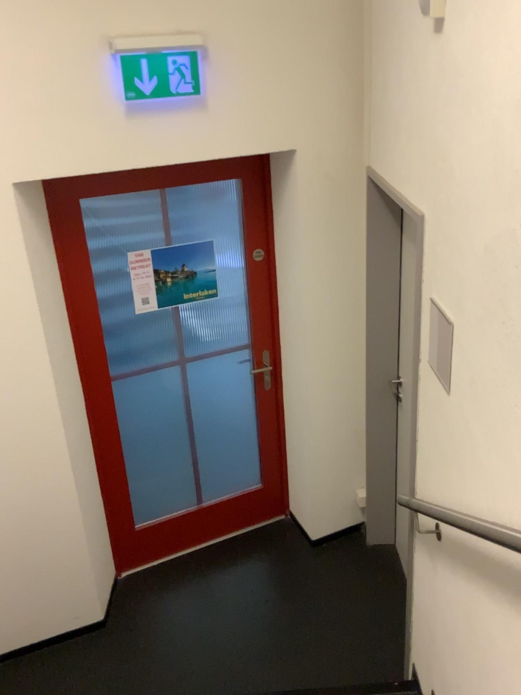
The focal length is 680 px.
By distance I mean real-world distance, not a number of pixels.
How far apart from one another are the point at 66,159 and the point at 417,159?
1.26 meters

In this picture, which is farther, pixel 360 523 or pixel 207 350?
pixel 360 523

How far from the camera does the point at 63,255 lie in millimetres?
2861

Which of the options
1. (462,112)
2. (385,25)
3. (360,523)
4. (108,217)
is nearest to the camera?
(462,112)

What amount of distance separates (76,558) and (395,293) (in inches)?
73.9

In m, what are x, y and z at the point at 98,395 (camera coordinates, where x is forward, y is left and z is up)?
(3.20, 0.76, -0.23)

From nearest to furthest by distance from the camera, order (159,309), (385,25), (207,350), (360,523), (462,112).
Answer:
(462,112), (385,25), (159,309), (207,350), (360,523)

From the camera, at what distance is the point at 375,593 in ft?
11.0

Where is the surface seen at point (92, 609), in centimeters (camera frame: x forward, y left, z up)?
(324, 80, -124)

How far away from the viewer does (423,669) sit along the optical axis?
2474mm

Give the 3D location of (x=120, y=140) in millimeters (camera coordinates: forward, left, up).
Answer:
(2541, 523, 777)

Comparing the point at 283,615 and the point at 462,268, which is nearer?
the point at 462,268

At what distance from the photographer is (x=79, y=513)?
3.03 meters

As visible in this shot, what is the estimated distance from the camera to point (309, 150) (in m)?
2.91

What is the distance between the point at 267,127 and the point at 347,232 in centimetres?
60

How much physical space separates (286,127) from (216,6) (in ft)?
1.76

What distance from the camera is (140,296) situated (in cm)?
316

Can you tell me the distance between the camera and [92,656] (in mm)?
3100

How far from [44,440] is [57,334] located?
0.44 meters

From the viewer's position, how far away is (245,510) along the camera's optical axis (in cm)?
388

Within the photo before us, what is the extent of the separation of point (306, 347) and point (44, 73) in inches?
66.1

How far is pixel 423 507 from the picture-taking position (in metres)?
1.94

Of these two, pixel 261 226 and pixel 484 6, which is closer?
pixel 484 6
